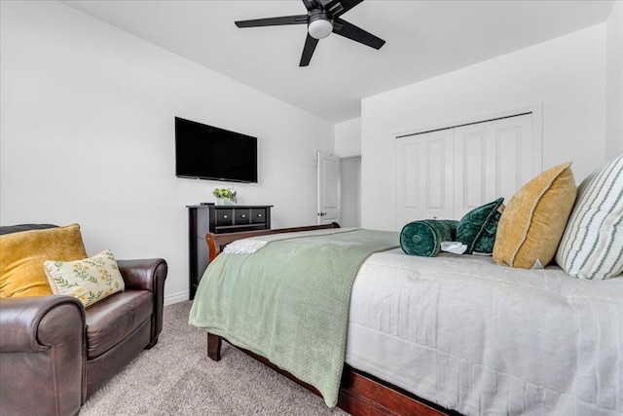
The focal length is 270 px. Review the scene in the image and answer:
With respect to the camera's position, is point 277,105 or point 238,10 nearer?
point 238,10

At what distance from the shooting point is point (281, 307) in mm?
1318

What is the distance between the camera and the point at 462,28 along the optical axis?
2621 millimetres

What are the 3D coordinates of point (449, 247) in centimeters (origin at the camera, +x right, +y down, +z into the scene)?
(68, 20, 133)

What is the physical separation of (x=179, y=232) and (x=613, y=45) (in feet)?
14.7

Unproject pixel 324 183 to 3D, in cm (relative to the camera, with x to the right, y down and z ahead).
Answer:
(23, -43, 477)

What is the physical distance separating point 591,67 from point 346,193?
4.20 meters

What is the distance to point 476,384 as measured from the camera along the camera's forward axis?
0.85 meters

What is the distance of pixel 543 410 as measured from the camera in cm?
75

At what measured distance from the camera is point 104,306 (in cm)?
155

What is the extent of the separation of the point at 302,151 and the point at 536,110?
311 centimetres

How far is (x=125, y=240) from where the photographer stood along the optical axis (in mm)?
2582

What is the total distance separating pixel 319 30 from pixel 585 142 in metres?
2.80

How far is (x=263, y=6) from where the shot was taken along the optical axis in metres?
2.30

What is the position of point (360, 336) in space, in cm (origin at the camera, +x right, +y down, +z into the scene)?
(20, 53, 111)

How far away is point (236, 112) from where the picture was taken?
363cm

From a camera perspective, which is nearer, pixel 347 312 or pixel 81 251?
pixel 347 312

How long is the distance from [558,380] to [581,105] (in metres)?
3.14

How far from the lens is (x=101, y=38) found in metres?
2.46

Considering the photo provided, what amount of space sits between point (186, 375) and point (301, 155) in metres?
3.61

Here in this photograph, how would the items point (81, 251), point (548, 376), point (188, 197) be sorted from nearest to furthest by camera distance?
point (548, 376) → point (81, 251) → point (188, 197)

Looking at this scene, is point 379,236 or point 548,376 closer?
point 548,376

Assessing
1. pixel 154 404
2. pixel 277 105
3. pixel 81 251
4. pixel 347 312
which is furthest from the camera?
pixel 277 105
